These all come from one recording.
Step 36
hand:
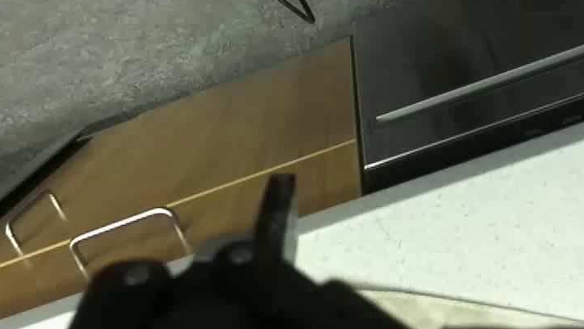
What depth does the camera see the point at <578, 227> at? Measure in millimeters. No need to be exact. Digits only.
411

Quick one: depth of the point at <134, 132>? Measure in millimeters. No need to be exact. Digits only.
1094

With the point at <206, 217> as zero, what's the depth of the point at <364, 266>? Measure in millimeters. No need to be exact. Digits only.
-141

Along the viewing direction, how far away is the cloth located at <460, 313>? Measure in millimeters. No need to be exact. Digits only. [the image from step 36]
446

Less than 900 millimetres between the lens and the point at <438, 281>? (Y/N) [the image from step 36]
Y

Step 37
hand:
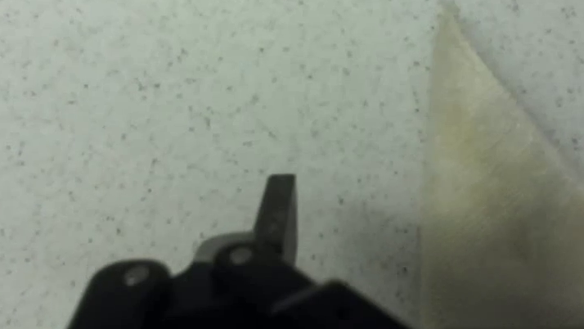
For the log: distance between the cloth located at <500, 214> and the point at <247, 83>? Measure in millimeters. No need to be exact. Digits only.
97

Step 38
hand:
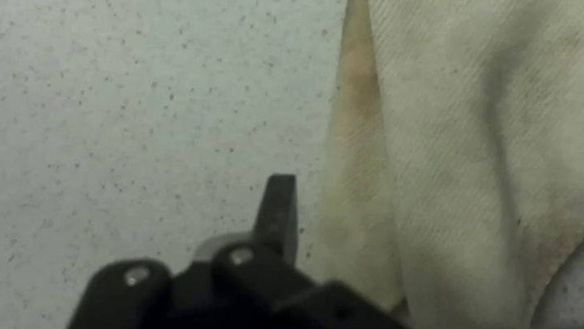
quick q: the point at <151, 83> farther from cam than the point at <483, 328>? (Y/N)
Y

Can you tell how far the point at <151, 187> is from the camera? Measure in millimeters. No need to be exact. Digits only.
282

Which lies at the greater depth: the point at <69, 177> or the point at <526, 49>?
point at <69, 177>

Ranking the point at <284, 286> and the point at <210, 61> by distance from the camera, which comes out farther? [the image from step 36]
point at <210, 61>

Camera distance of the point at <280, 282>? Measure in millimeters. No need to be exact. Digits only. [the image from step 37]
109

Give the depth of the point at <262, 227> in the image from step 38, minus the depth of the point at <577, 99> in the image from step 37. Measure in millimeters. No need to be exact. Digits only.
-61

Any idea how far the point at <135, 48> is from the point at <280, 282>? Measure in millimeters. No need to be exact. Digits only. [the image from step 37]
133

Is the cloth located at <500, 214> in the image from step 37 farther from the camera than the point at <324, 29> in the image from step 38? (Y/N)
N

